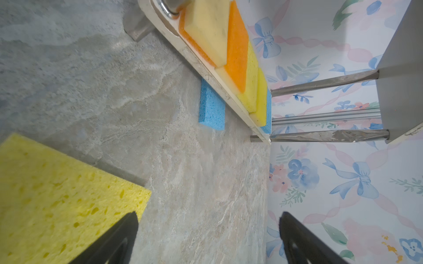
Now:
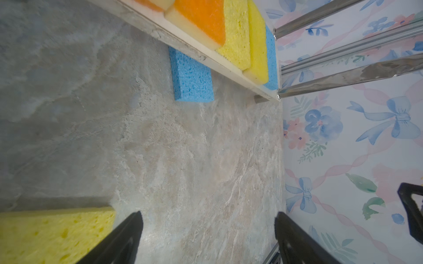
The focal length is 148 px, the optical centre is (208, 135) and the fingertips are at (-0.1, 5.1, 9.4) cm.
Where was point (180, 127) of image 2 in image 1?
[198, 143]
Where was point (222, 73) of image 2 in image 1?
[235, 111]
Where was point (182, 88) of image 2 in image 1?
[206, 114]
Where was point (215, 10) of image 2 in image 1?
[242, 72]
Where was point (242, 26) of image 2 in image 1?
[254, 83]
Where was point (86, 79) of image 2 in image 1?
[153, 93]
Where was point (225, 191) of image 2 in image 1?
[219, 210]
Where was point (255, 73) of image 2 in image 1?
[258, 117]
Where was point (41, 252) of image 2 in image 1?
[107, 202]
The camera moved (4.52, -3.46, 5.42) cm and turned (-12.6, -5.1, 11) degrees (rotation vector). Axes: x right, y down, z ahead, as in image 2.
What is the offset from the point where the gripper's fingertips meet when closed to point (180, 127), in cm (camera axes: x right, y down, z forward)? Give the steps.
Same point in image 1: (198, 143)
Lens distortion: small
With the camera's turn undone = (198, 143) rotated by (12.6, 5.1, -11) degrees = (210, 111)
Shift in x = 210 - 180 = 30 px
Pixels from centre = 210 - 208 = 2 px
Depth = (focal length * move right - pixels from centre * move ahead) / shift = (148 * 4.52 - 2 * 5.42) / 30 = (668.96 - 10.84) / 30 = 658.12 / 30 = 21.9 cm
Right of the camera: about -4.0 cm
Down from the camera: about -1.1 cm
From the fingertips = (right, down, depth) - fingertips = (-4.0, -1.1, 21.9) - (-0.1, 5.1, 9.4) = (-3.9, -6.2, 12.5) cm
Between the fingers? no
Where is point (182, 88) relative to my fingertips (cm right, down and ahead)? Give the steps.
Same point in image 1: (206, 114)
Lens distortion: small
With the camera's turn undone = (206, 114) rotated by (12.6, 5.1, -11) degrees = (212, 79)
Shift in x = 212 - 182 = 30 px
Pixels from centre = 212 - 208 = 4 px
Depth = (focal length * move right - pixels from centre * move ahead) / shift = (148 * 4.52 - 4 * 5.42) / 30 = (668.96 - 21.68) / 30 = 647.28 / 30 = 21.6 cm
Right of the camera: about -3.7 cm
Down from the camera: about -6.5 cm
From the fingertips = (right, down, depth) - fingertips = (-3.7, -6.5, 21.6) - (-0.1, 5.1, 9.4) = (-3.6, -11.6, 12.2) cm
Between the fingers? no
